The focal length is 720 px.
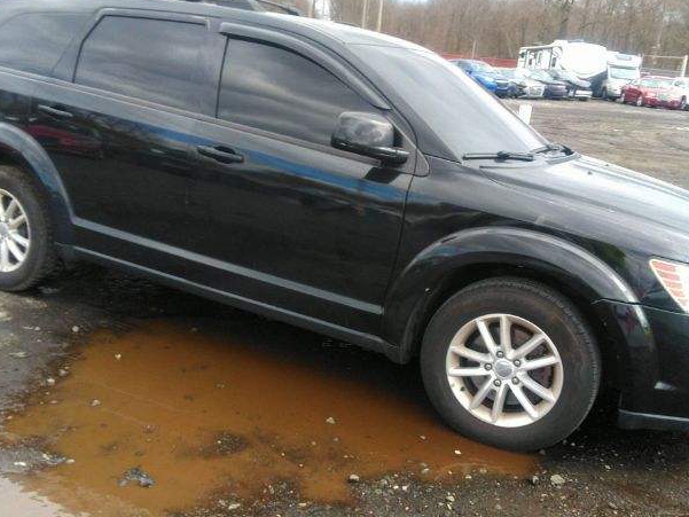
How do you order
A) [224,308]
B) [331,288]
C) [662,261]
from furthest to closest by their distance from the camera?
[224,308] → [331,288] → [662,261]

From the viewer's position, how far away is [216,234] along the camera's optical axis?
3757mm

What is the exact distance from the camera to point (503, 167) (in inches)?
135

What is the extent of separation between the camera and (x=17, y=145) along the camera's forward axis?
170 inches

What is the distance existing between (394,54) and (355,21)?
6897 centimetres

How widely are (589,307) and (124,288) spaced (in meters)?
3.16

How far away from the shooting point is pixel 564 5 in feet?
253

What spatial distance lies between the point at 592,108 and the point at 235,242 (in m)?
32.4

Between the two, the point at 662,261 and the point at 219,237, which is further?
the point at 219,237

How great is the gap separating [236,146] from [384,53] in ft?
3.15

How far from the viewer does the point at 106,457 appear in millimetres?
2998

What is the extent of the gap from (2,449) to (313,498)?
1293 millimetres

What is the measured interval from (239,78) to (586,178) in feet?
6.09

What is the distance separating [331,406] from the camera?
355 cm

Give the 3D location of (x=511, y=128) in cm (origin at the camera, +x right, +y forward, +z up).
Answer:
(97, 414, 75)

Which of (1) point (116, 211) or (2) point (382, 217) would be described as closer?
(2) point (382, 217)

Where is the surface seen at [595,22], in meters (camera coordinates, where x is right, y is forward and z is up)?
(26.35, 74.82, 24.79)

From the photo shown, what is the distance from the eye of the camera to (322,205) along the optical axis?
345 cm

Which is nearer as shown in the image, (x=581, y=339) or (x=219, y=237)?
(x=581, y=339)

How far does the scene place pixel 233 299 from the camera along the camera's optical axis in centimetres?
379

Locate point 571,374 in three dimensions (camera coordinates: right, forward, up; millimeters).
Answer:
(962, 3030, -491)

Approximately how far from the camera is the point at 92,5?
4.32 metres

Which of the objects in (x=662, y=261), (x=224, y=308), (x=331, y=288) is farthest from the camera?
(x=224, y=308)
